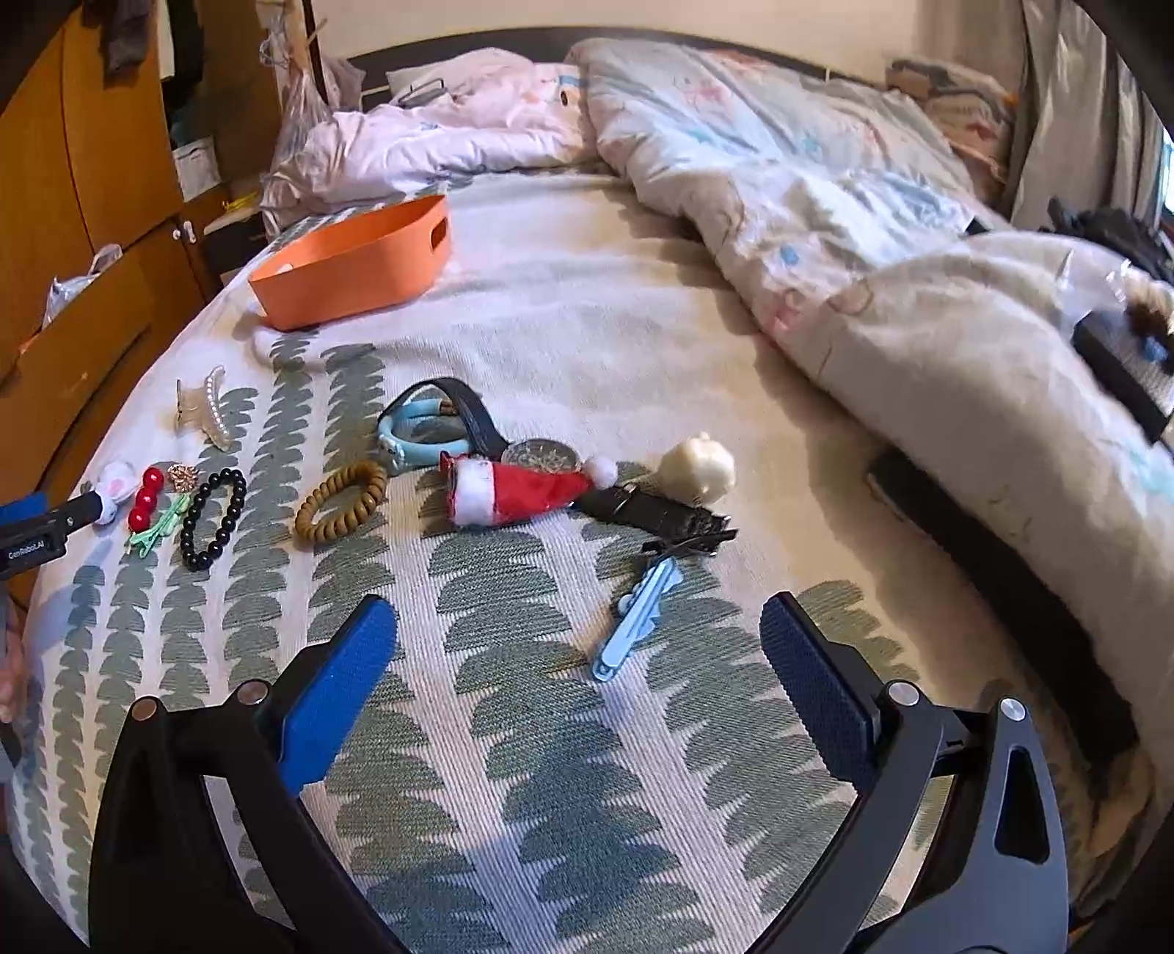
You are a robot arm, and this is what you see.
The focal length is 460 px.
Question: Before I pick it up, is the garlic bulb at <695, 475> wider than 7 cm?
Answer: no

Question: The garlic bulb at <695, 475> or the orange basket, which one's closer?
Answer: the garlic bulb

